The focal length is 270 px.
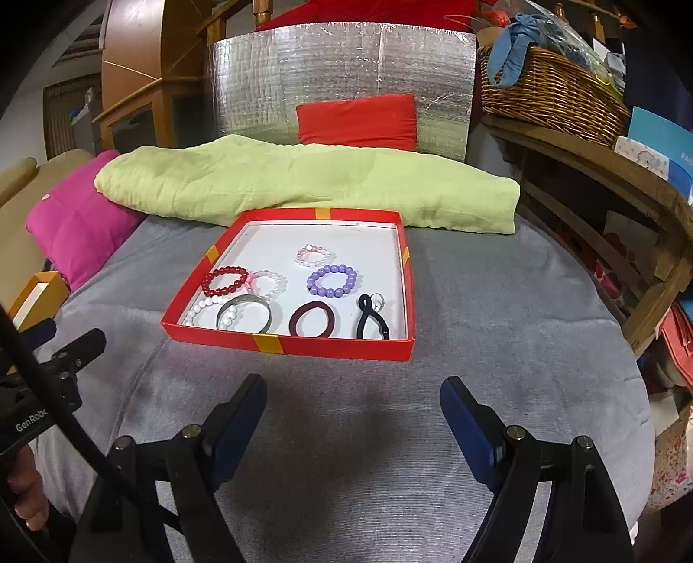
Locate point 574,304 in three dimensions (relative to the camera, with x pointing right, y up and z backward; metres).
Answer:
(0.337, 0.001, -0.297)

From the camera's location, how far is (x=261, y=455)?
0.556 feet

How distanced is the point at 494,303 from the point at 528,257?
6.78 inches

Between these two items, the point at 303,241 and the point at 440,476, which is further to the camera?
the point at 303,241

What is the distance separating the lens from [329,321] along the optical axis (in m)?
0.263

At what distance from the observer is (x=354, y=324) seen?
0.862 feet

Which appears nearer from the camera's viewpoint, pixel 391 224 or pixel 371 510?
pixel 371 510

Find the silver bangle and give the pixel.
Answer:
(244, 312)

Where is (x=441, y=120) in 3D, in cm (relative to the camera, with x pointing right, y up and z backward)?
(31.5, 64.6, -72.7)

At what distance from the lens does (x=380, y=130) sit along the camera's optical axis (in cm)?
71.8

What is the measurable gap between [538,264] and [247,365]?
1.491 ft

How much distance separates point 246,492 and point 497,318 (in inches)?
12.01

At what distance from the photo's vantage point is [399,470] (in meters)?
0.163

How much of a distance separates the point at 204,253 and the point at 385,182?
329 millimetres

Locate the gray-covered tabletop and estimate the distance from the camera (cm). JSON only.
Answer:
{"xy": [476, 325], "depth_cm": 27.2}

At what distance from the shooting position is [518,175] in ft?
2.633

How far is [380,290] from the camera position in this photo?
0.985 feet

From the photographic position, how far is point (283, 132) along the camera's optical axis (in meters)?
0.826
